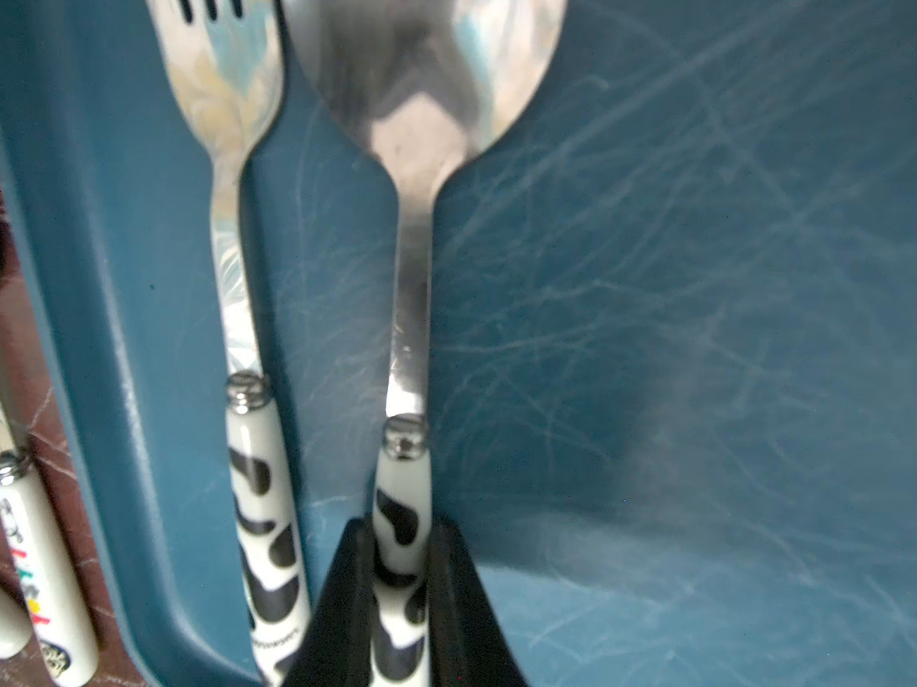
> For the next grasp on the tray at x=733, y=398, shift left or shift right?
right
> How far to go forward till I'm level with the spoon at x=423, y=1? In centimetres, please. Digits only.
0.9
